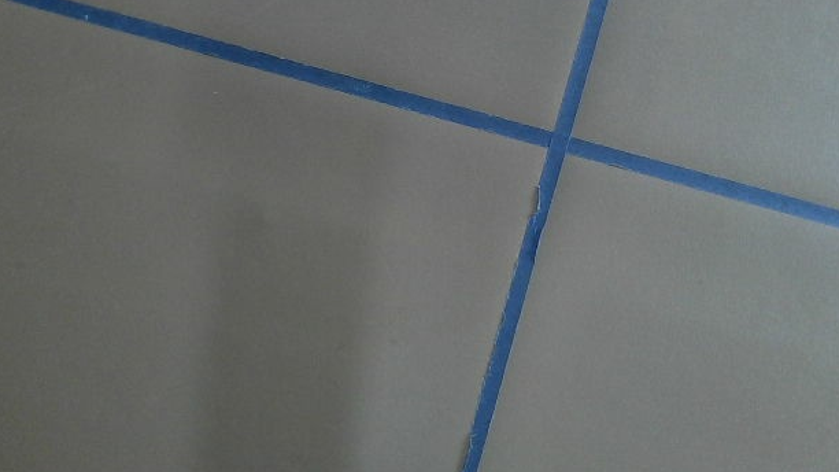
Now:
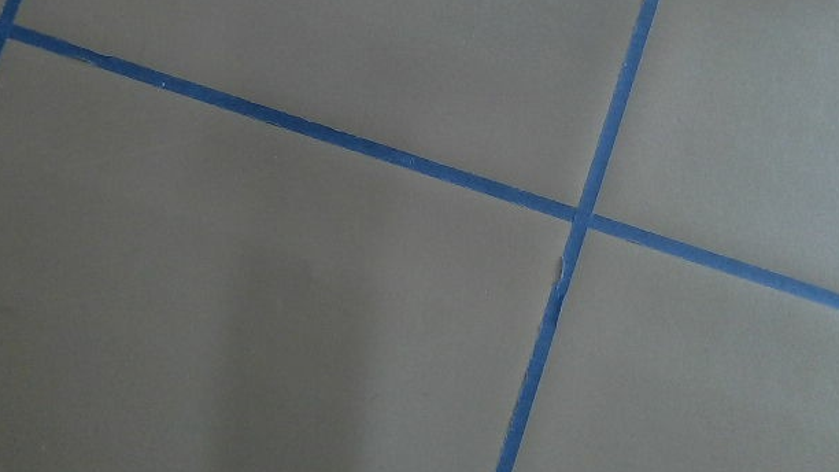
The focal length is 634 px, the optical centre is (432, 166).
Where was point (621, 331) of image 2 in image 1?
[606, 264]
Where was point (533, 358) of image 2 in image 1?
[511, 298]
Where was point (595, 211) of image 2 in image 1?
[573, 135]
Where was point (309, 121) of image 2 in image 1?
[250, 50]
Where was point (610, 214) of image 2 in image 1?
[590, 137]
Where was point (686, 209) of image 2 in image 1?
[675, 127]
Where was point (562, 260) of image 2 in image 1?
[539, 190]
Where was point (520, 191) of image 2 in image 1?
[489, 116]
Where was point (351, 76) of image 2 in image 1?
out of view
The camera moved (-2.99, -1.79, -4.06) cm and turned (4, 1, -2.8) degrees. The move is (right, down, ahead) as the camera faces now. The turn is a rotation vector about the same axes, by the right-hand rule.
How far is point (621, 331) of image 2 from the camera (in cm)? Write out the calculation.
In image 1: (606, 264)
Lens distortion: small
Corrected for the turn = (606, 264) rotated by (-4, -1, 2.8) degrees = (590, 318)
Shift in x = 590 - 621 = -31 px
Pixels from centre = 590 - 432 = 158 px
Depth = (focal length * move right - pixels from centre * move ahead) / shift = (634 * (-2.99) - 158 * (-4.06)) / (-31) = (-1895.66 - (-641.48)) / (-31) = -1254.18 / (-31) = 40.5 cm
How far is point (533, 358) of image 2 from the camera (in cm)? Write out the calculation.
In image 1: (511, 298)
Lens distortion: small
Corrected for the turn = (511, 298) rotated by (-4, -1, 2.8) degrees = (493, 348)
Shift in x = 493 - 533 = -40 px
Pixels from centre = 493 - 432 = 61 px
Depth = (focal length * move right - pixels from centre * move ahead) / shift = (634 * (-2.99) - 61 * (-4.06)) / (-40) = (-1895.66 - (-247.66)) / (-40) = -1648 / (-40) = 41.2 cm
